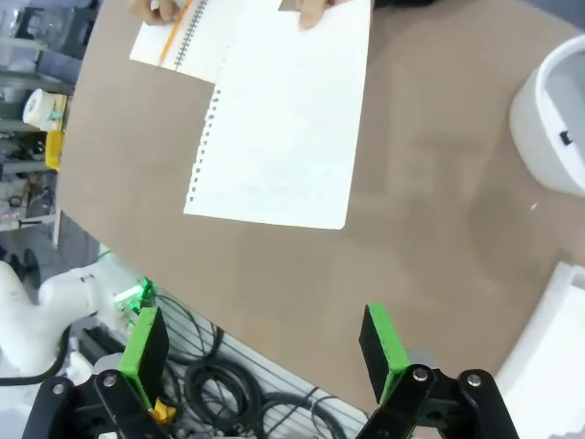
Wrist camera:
How far is point (555, 37) from where the picture was taken? About 11.4 in
Along the optical axis, what's the offset from point (105, 380) to point (329, 381)? About 14.9 in
Check which of point (304, 181) and point (499, 145) is farther from the camera. Point (499, 145)
What depth would a depth sensor at the camera report for point (382, 34)? About 14.8 in
Camera distance of point (346, 263)? About 17.1 in
